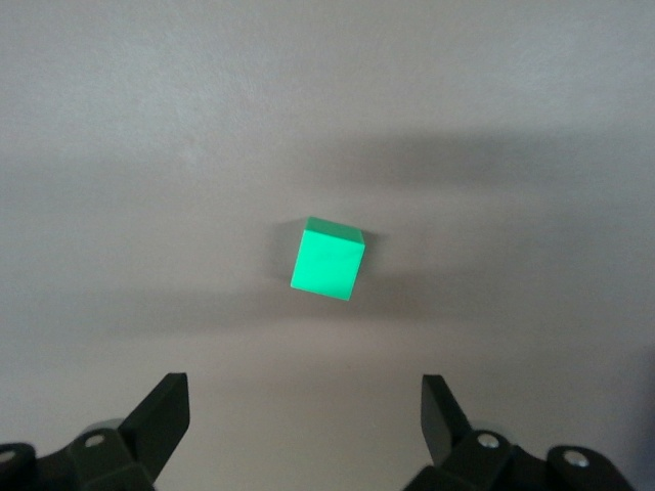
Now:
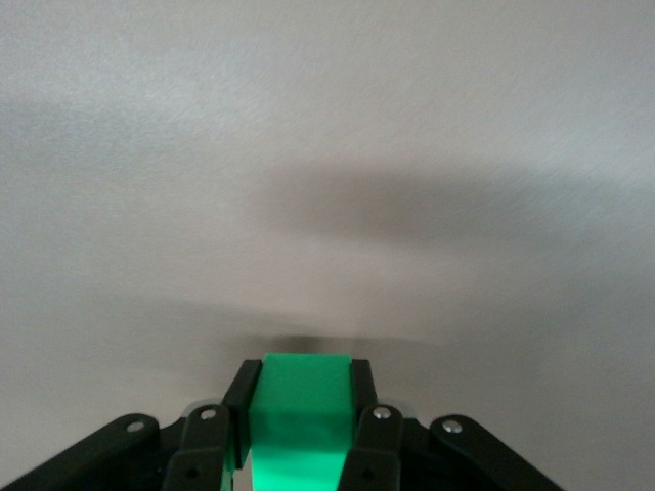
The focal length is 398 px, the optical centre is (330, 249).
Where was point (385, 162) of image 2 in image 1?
[414, 21]
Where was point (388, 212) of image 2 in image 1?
[422, 60]
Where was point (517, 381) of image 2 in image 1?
[538, 177]
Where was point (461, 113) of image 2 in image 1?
out of view
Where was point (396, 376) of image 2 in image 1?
[447, 191]
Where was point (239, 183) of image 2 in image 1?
[310, 60]
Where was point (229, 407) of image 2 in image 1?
on the gripper
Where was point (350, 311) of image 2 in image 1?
[405, 145]
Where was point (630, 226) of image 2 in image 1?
[605, 34]
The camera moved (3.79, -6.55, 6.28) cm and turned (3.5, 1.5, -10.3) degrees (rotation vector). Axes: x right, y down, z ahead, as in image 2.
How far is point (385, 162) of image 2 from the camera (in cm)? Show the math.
In image 1: (414, 21)
Lens distortion: small
Corrected for the turn = (414, 21) rotated by (-3.5, -1.5, 10.3) degrees = (437, 70)
Shift in y = 70 - 162 = -92 px
Pixels from centre = 70 - 249 = -179 px
Depth = (focal length * move down - pixels from centre * move ahead) / shift = (398 * (-6.55) - (-179) * 6.28) / (-92) = (-2606.9 - (-1124.12)) / (-92) = -1482.78 / (-92) = 16.1 cm
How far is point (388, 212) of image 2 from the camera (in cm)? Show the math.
In image 1: (422, 60)
Lens distortion: small
Corrected for the turn = (422, 60) rotated by (-3.5, -1.5, 10.3) degrees = (438, 108)
Shift in y = 108 - 212 = -104 px
Pixels from centre = 108 - 249 = -141 px
Depth = (focal length * move down - pixels from centre * move ahead) / shift = (398 * (-6.55) - (-141) * 6.28) / (-104) = (-2606.9 - (-885.48)) / (-104) = -1721.42 / (-104) = 16.6 cm
